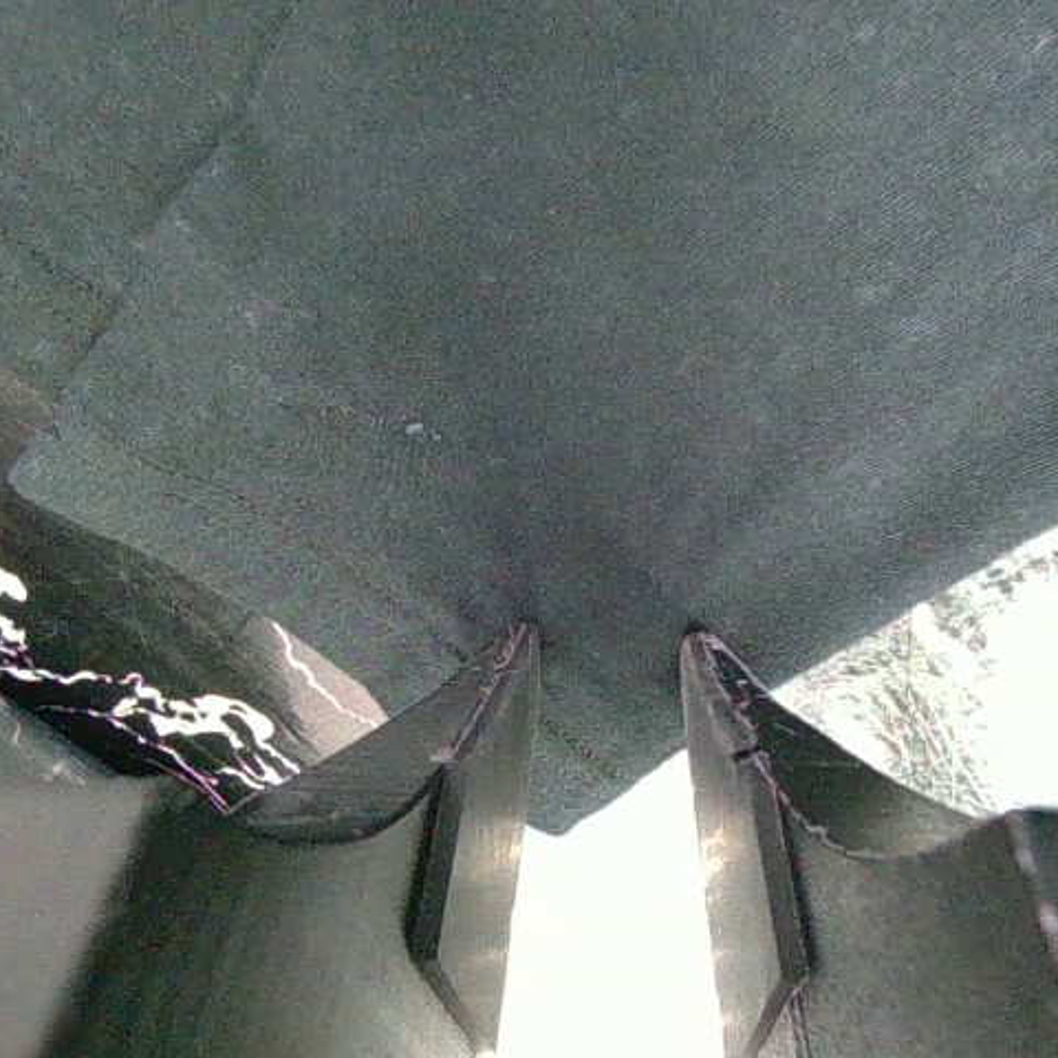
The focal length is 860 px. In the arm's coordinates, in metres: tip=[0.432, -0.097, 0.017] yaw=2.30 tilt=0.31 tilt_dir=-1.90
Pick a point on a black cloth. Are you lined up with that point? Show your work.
Black cloth: at (620, 325)
Spot straight below the gripper: (611, 641)
Gap right in the image ≈ 0.000 m
Gap up in the image ≈ 0.057 m
Image right, in the arm's axes = (cos(yaw), sin(yaw)) = (cos(2.30), sin(2.30)) = (-0.666, 0.746)
Image up, in the arm's axes = (-sin(yaw), cos(yaw)) = (-0.746, -0.666)
Move = gap right × image right + gap up × image up = 0.000 × (-0.666, 0.746) + 0.057 × (-0.746, -0.666) = (-0.043, -0.038) m
Target = tip + move = (0.432, -0.097) + (-0.043, -0.038) = (0.389, -0.135) m
Distance to move = √((-0.043)² + (-0.038)²) = 0.057 m
Lined up (within 0.02 m)? 0.057 ≥ 0.02, so no
